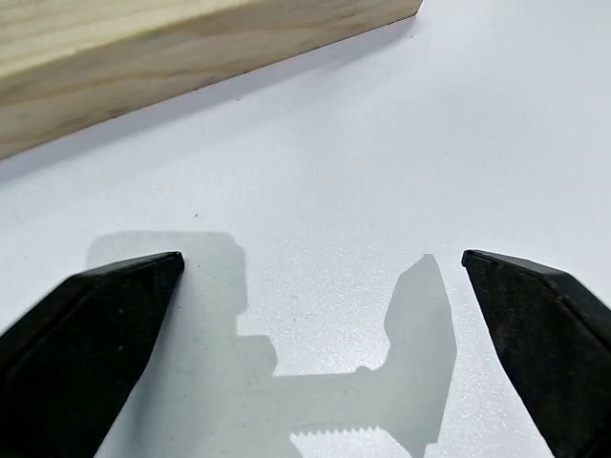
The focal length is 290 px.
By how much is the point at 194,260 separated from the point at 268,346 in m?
0.040

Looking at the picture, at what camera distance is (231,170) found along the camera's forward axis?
0.376ft

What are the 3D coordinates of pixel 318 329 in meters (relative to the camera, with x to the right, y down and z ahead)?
(0.001, 0.030, 0.101)

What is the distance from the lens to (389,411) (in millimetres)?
95

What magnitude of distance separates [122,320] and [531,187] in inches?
6.44

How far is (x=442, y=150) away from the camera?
0.132 m

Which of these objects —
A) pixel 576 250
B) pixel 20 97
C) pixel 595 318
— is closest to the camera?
pixel 595 318

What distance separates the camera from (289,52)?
13.2 cm

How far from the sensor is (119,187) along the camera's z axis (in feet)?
0.349

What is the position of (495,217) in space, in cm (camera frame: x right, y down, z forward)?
(7.7, -1.1, 12.5)

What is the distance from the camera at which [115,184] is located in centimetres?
10.6

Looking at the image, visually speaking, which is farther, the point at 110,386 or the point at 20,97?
the point at 20,97

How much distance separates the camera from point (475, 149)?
135 millimetres

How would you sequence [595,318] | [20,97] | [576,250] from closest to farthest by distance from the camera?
[595,318] → [20,97] → [576,250]

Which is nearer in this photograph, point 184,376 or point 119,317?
point 119,317

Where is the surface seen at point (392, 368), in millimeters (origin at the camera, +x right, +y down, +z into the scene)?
(26, 43, 100)

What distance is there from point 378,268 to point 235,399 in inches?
2.60

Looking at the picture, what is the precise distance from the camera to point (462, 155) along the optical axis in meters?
0.133

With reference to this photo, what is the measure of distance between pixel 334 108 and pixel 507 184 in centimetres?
8.5

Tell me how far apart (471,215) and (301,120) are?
0.083 m

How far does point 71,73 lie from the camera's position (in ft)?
0.293

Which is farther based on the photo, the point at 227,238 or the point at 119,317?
the point at 227,238

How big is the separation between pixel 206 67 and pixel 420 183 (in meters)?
0.100
